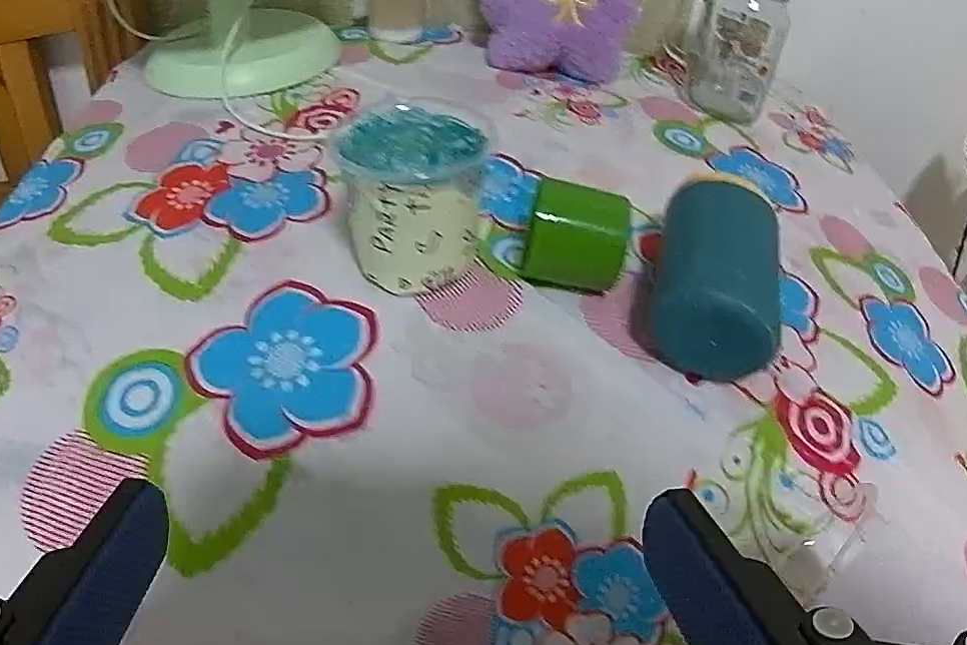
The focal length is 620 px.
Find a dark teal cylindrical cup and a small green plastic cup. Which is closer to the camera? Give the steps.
Dark teal cylindrical cup: pixel (714, 299), depth ~ 23.9 cm
Small green plastic cup: pixel (575, 245), depth ~ 28.2 cm
Comparison: 23.9 < 28.2
Closer to the camera: dark teal cylindrical cup
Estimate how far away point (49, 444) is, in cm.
23.0
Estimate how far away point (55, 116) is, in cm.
62.0
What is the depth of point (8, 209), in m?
0.345
